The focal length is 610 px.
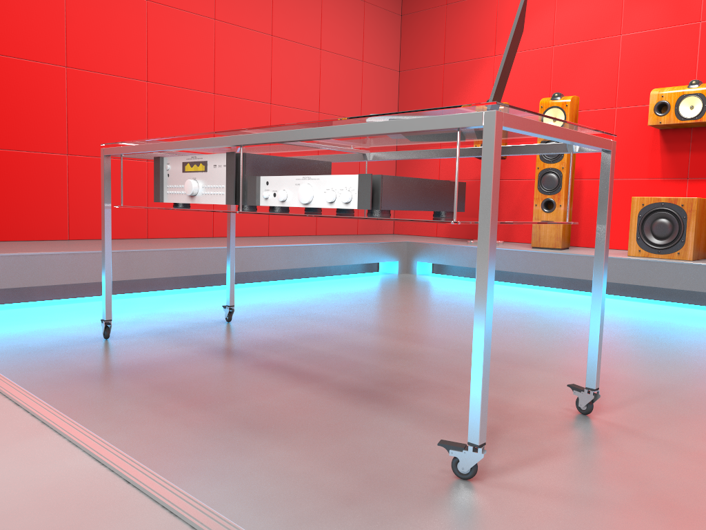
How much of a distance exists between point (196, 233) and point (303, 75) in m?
1.56

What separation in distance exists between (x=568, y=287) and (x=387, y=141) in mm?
2697

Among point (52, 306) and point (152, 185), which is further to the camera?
point (152, 185)

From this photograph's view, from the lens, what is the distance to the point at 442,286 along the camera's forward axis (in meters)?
3.97

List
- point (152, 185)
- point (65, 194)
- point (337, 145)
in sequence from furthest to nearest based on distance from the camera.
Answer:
point (152, 185), point (65, 194), point (337, 145)

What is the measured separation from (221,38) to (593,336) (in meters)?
3.60

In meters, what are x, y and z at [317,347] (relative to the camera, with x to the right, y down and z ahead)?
(-0.13, 0.29, 2.17)

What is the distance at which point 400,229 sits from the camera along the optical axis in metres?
5.73

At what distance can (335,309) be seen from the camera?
2975 millimetres

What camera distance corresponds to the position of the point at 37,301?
9.63ft

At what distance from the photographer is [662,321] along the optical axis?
9.53ft

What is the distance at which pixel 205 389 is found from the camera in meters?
1.64

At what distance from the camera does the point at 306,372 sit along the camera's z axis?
1845 millimetres

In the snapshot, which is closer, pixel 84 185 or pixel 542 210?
pixel 84 185

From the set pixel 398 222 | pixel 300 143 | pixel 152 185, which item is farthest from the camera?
pixel 398 222

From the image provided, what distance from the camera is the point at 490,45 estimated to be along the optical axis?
498cm

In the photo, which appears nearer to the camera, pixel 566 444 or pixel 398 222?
pixel 566 444

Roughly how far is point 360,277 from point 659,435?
3.06 meters

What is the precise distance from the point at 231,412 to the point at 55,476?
0.93m

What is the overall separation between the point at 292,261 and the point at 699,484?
2921mm

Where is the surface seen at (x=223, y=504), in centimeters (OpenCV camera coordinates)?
(-22, 40, 102)

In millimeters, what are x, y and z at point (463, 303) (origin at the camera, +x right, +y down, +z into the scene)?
(592, 208, 3272)

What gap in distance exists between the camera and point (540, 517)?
1.01 m
